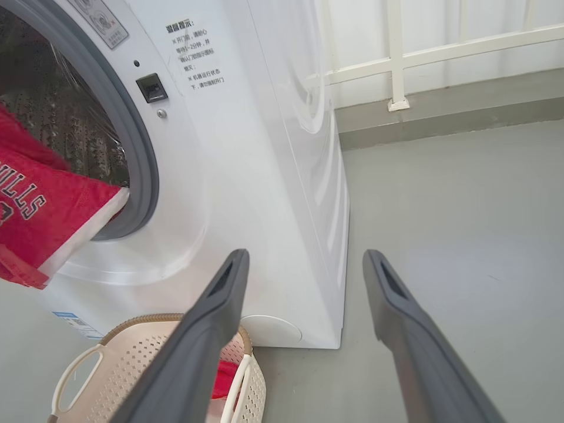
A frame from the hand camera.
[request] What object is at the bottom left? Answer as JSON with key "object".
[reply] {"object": "basket"}
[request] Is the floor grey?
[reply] Yes, the floor is grey.
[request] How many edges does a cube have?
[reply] A cube has 12 edges.
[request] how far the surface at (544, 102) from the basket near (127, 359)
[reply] approximately 1359 millimetres
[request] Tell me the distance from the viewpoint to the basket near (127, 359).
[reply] approximately 526 millimetres
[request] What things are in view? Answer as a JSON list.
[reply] ["washing machine", "red garment", "basket", "gripper fingers", "railing", "floor", "wall"]
